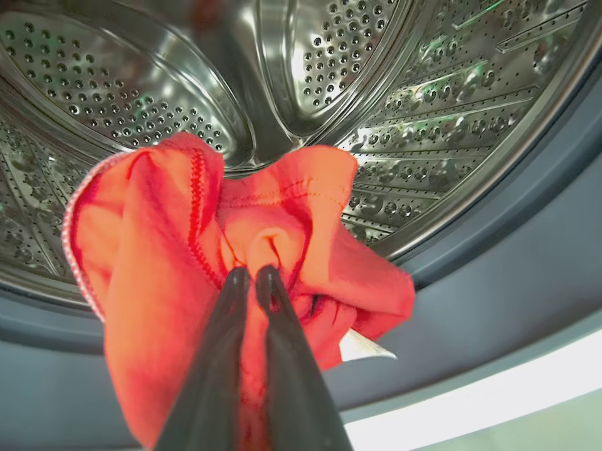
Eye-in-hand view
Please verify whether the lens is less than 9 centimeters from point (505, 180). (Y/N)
N
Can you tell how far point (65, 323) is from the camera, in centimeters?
approximately 16 centimeters
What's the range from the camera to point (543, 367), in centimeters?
approximately 16 centimeters
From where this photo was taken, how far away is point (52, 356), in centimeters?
approximately 14 centimeters
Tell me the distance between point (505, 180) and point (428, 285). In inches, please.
approximately 3 inches
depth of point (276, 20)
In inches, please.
approximately 12 inches
